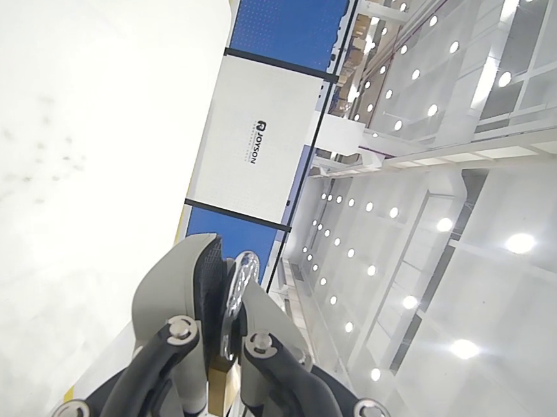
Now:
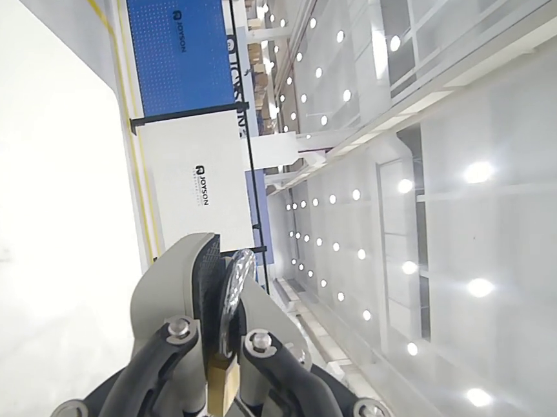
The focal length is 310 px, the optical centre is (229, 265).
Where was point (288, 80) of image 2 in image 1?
[382, 69]
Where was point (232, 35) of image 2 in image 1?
[353, 0]
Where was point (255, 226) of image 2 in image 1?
[289, 203]
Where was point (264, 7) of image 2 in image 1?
out of view
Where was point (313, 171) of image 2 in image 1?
[364, 171]
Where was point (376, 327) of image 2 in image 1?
[352, 341]
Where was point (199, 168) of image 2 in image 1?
[261, 124]
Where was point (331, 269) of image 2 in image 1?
[336, 271]
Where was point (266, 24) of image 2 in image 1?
[386, 1]
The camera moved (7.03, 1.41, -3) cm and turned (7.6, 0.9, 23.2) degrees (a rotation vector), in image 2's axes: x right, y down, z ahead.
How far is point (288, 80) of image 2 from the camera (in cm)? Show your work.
Same point in image 1: (382, 69)
Lens distortion: too large to triangulate
Depth ≈ 879.8 cm
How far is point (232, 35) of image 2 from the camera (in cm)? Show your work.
Same point in image 1: (353, 0)
Lens distortion: too large to triangulate
Depth ≈ 275.2 cm
